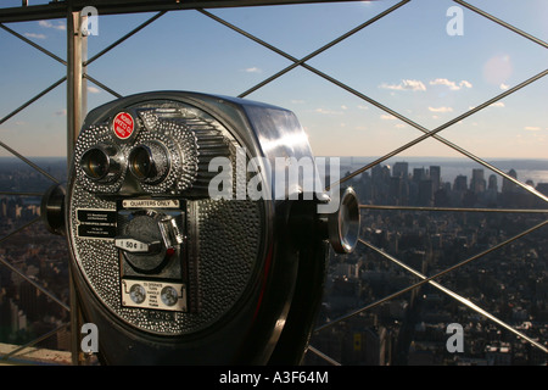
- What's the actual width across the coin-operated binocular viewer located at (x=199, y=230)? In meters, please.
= 0.445
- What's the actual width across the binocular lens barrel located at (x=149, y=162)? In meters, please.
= 0.060
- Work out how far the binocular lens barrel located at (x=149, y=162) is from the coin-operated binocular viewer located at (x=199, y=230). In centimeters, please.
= 12.7
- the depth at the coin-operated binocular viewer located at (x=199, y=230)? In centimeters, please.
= 136.5
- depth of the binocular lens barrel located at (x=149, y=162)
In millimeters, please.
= 1337
